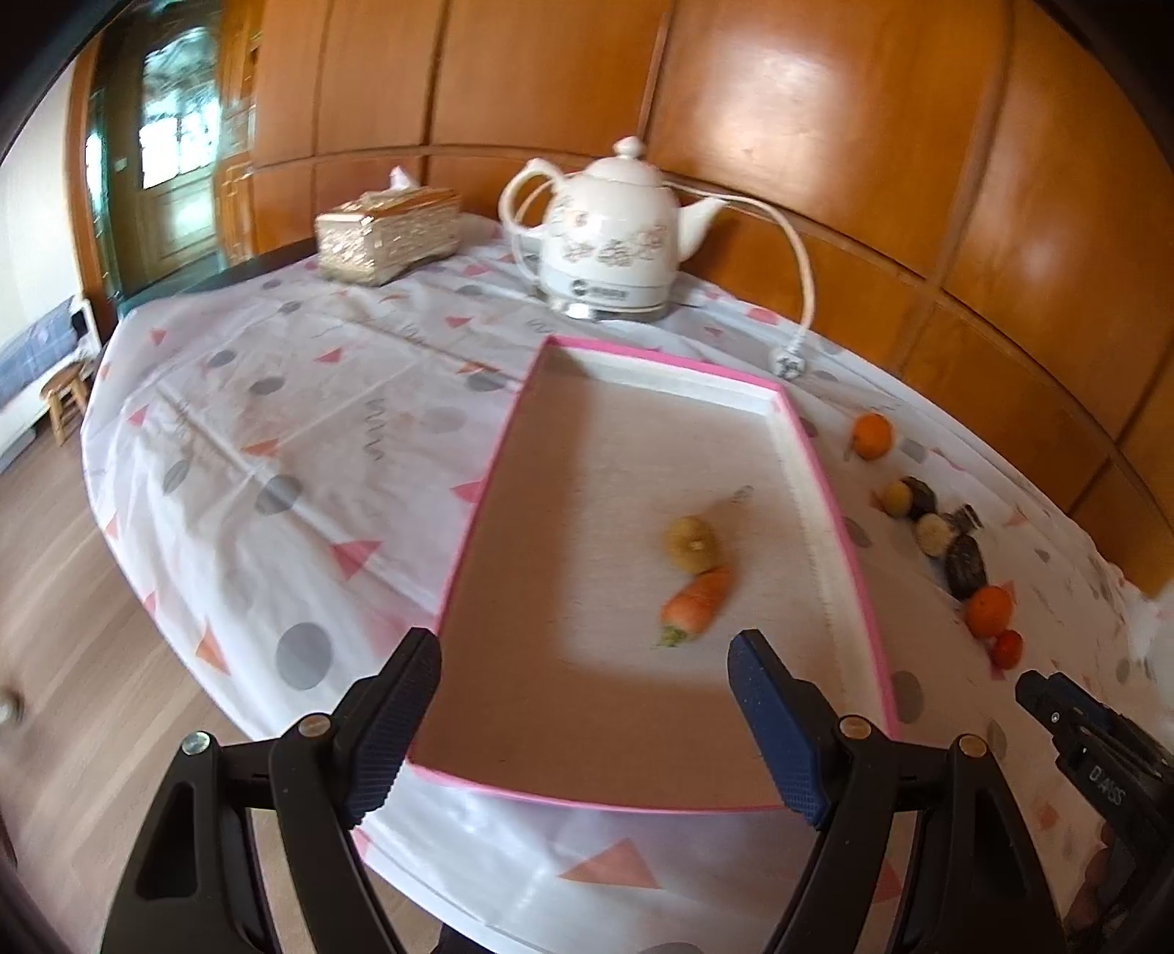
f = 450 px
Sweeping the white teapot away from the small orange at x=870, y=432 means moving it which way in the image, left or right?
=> left
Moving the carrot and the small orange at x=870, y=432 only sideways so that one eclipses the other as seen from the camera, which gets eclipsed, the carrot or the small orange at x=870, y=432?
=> the small orange
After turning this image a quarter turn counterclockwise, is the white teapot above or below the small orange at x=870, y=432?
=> below
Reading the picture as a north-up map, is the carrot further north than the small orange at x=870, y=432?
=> no
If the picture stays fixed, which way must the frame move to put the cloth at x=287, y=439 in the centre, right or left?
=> left
